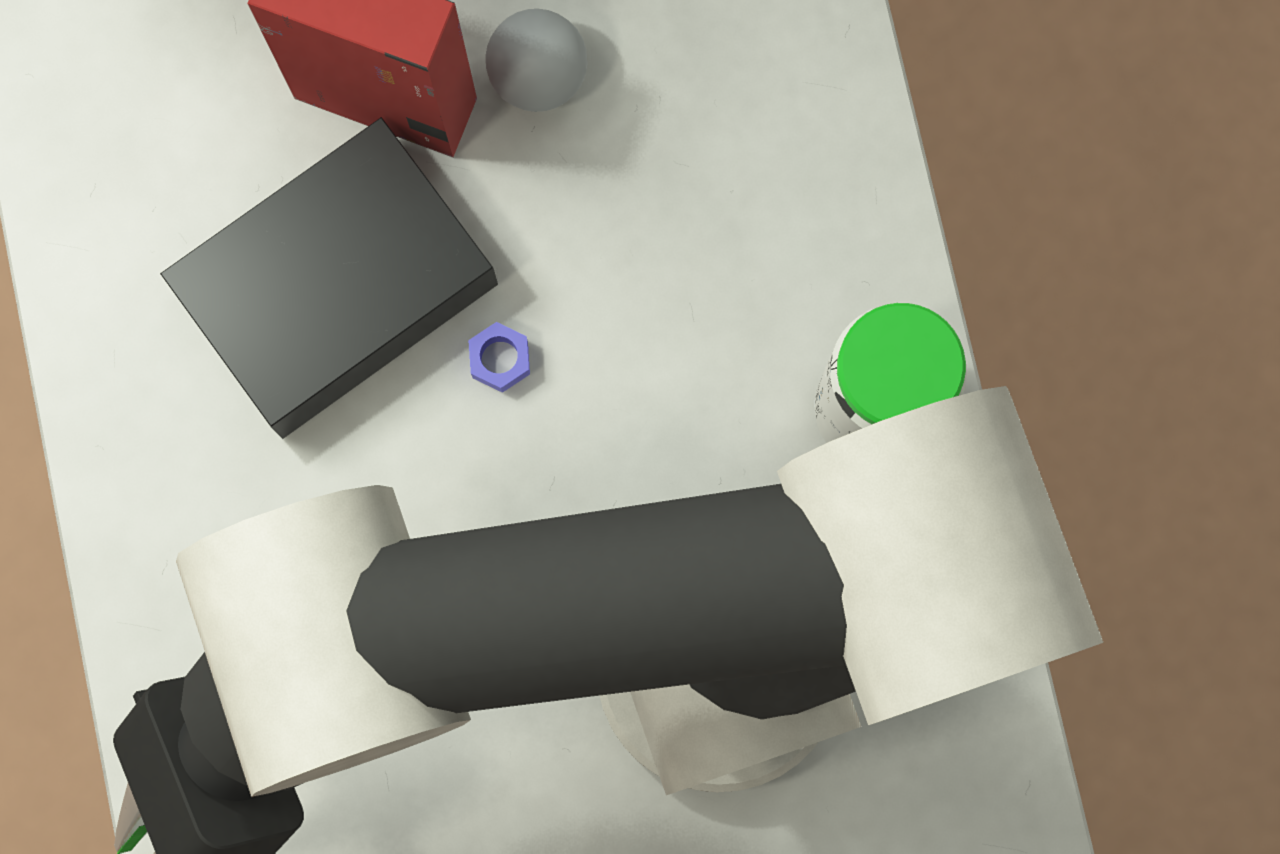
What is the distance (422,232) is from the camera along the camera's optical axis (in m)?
1.355

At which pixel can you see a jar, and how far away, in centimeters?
(888, 368), 124.8 centimeters

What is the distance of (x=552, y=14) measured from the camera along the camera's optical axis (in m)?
1.375

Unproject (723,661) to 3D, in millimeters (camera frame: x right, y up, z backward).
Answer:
(34, -95, -1016)

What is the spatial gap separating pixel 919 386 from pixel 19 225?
0.521 metres

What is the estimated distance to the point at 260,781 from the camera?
41.83 inches

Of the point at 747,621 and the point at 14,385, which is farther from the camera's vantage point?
the point at 14,385

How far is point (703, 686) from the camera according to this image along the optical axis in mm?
1165

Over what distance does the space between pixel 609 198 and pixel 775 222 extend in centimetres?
9.4

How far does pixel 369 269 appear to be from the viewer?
1.352 m

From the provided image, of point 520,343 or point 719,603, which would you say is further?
point 520,343

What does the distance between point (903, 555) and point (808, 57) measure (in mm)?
521

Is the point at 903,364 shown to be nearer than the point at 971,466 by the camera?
No

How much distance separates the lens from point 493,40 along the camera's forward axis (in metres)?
1.374

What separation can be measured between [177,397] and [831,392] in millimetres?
373

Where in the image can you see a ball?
(536,60)

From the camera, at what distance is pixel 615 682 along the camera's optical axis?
1034 millimetres

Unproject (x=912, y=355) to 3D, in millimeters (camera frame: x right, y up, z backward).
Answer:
(136, 36, -1249)

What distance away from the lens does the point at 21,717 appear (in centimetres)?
212.9
